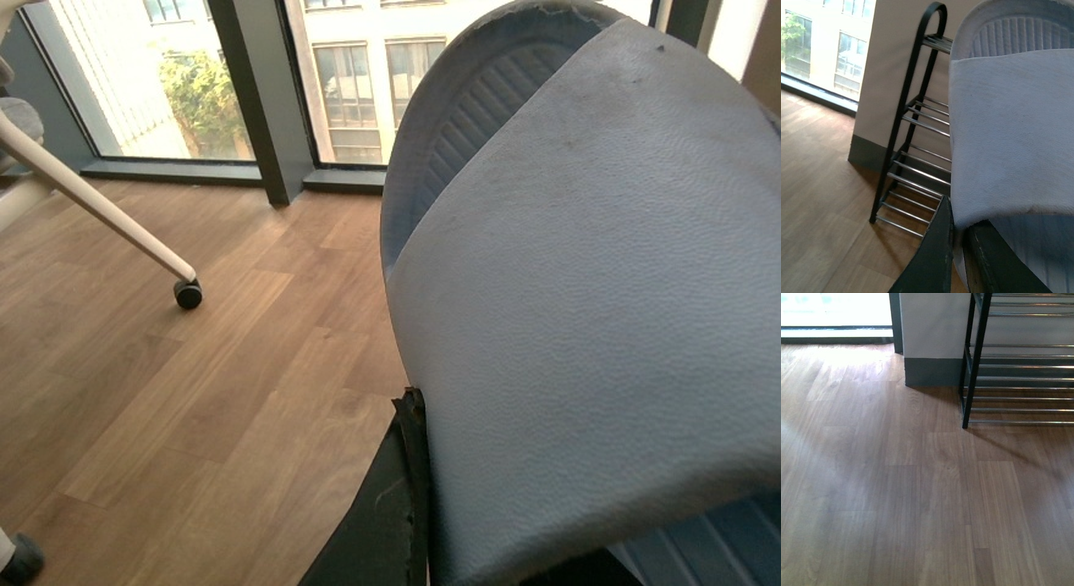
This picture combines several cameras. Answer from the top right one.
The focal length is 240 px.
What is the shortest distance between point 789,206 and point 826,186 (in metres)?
0.125

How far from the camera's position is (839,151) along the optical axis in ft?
3.152

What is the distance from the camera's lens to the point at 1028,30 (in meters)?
0.138

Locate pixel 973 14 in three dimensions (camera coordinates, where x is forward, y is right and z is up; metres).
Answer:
(0.136, 0.026, 0.075)

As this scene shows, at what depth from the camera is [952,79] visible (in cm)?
11.1

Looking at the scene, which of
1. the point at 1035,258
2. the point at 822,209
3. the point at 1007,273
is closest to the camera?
the point at 1007,273

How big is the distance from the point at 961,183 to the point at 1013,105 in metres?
0.037

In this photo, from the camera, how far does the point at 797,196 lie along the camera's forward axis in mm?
726

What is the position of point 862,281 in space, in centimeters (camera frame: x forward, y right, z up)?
(57.6, -15.5, -32.1)

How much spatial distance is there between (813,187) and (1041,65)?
2.625 feet

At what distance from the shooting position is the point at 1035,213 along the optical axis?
0.237 ft

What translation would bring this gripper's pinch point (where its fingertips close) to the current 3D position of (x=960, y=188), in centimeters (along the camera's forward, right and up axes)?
(-1.7, -0.1, 0.9)

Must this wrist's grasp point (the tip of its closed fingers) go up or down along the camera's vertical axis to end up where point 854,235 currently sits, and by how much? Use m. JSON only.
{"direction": "down", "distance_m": 0.221}

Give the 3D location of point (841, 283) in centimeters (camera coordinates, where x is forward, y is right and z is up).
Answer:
(55.9, -19.8, -31.5)

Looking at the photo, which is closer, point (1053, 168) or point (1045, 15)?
point (1053, 168)

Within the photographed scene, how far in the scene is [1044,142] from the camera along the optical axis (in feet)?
0.269

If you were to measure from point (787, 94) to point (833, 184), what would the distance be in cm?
68.7

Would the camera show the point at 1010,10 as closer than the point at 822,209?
Yes

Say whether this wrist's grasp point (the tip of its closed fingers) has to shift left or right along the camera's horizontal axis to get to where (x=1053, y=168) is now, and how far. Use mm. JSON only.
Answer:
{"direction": "right", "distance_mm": 28}

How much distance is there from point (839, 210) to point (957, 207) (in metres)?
0.718

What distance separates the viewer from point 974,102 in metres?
0.099

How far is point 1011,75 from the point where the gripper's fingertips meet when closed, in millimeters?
59

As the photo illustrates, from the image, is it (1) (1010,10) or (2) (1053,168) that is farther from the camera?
(1) (1010,10)

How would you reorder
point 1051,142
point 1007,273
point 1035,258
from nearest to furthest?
point 1007,273 < point 1051,142 < point 1035,258

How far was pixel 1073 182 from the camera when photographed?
7.4cm

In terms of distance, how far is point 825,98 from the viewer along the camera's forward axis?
119.3cm

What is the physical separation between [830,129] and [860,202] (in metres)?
0.446
